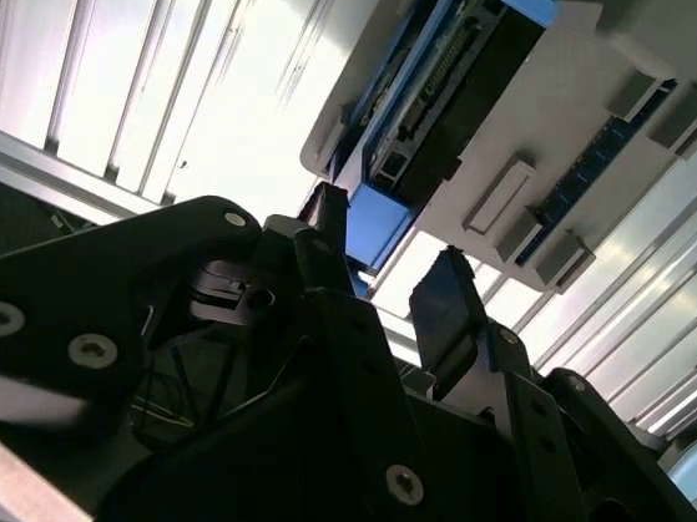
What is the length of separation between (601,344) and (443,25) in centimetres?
32.2

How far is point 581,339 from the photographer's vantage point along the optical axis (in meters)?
0.396

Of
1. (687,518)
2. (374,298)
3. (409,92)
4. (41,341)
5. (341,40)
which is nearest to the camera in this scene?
(41,341)

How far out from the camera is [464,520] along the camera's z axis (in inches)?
2.74

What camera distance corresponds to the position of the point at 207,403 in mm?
1442

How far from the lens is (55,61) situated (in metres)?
0.302

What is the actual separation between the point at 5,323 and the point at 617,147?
30.8 centimetres

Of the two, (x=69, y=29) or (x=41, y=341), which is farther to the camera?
(x=69, y=29)

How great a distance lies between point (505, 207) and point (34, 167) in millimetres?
316

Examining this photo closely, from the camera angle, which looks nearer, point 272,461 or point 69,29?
point 272,461

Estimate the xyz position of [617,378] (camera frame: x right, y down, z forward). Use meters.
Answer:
(0.231, 0.100, 0.416)

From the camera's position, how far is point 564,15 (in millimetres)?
210

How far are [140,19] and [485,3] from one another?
0.746ft

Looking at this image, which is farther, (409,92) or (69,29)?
(69,29)

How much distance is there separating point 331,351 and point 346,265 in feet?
0.111

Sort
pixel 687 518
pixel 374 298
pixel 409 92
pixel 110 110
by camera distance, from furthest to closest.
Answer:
pixel 374 298 → pixel 110 110 → pixel 409 92 → pixel 687 518

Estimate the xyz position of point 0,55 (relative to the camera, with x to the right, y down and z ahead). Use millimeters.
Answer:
(-210, -124, 301)

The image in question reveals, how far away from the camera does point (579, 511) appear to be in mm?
72

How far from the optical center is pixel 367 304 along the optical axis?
94 millimetres

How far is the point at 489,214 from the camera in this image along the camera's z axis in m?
0.325

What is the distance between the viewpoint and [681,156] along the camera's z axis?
11.40 inches

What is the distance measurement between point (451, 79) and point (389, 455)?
122 millimetres

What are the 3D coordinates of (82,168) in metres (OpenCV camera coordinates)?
(-0.179, -0.062, 0.335)
